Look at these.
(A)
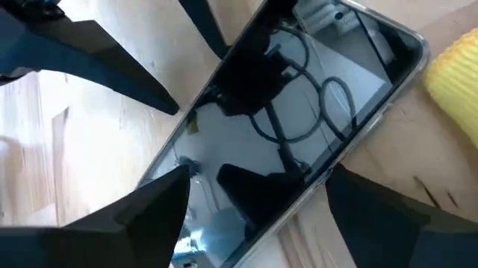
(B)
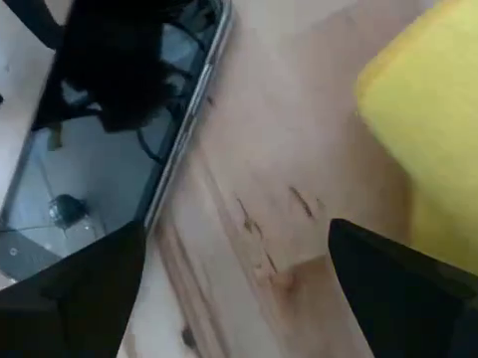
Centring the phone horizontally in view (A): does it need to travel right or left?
left
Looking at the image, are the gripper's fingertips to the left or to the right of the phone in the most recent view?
right
